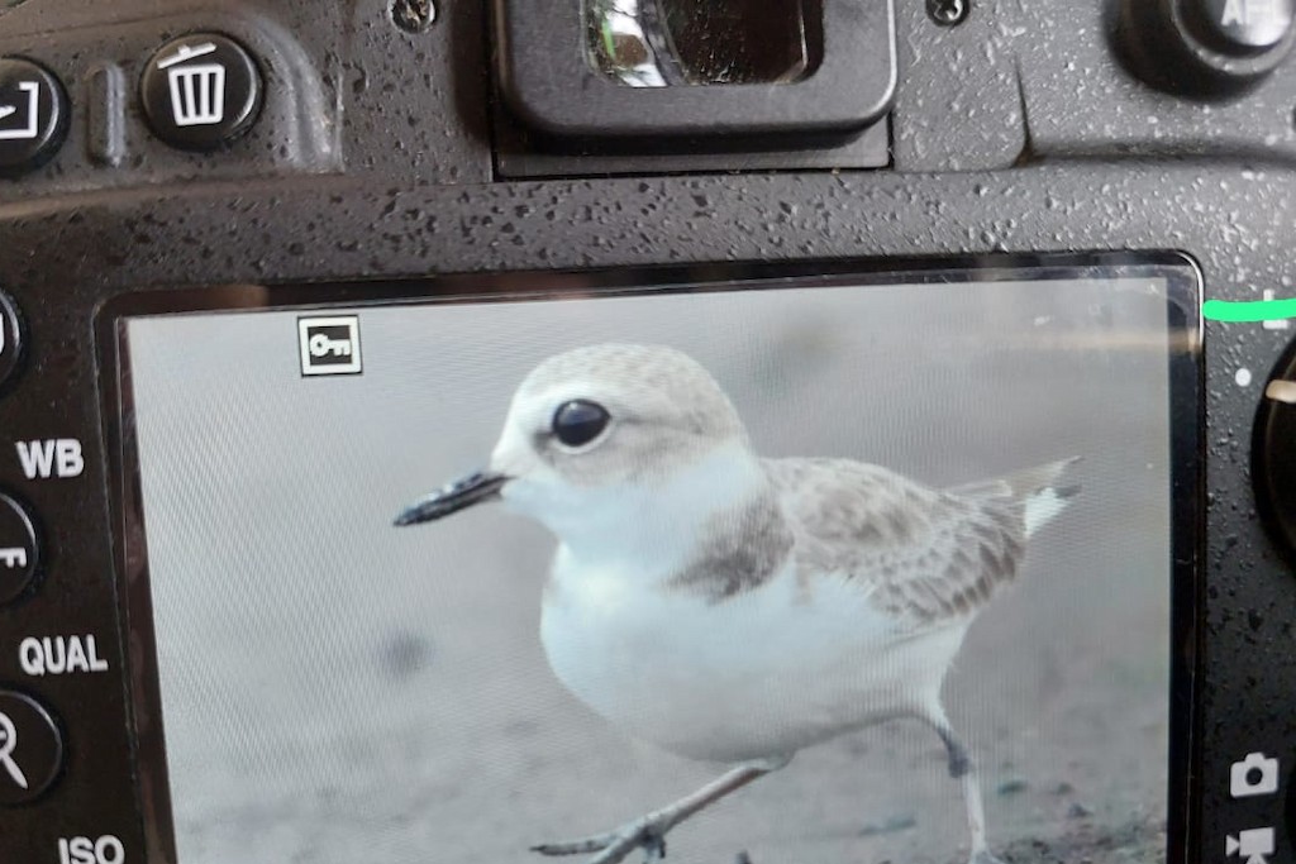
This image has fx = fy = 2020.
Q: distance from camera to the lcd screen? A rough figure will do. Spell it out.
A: thirteen centimetres
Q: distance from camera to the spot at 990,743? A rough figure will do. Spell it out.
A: thirteen centimetres
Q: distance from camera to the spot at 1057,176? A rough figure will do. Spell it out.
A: thirteen centimetres
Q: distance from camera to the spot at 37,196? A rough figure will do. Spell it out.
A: thirteen centimetres
